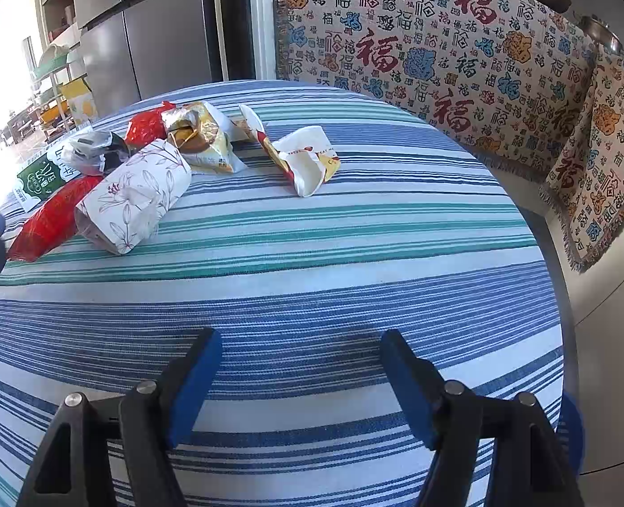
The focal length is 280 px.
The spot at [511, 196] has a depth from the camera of 75 cm.
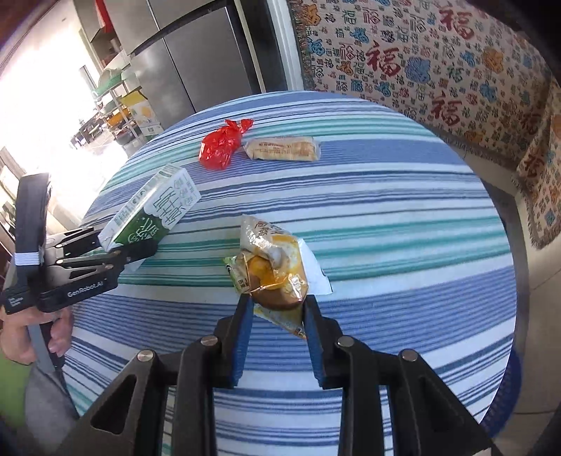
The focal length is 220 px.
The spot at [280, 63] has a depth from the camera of 58 cm.
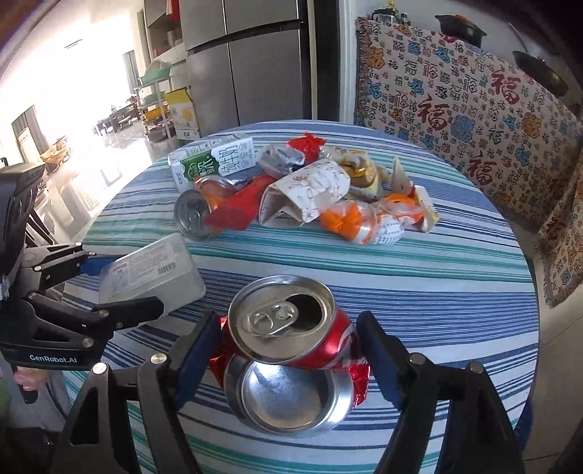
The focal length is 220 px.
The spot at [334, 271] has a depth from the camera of 20 cm.
